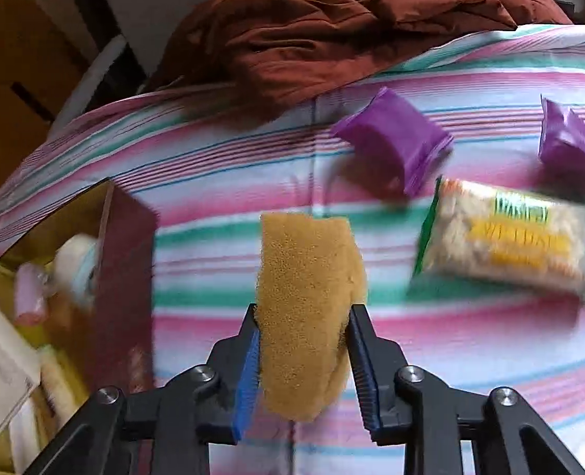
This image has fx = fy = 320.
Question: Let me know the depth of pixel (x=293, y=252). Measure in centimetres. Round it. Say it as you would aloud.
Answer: eleven centimetres

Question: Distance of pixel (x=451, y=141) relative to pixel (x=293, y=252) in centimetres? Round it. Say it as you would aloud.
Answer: fifteen centimetres

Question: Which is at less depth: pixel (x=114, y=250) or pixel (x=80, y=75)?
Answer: pixel (x=114, y=250)

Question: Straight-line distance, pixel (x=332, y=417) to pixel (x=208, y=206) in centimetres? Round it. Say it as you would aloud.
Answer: seventeen centimetres

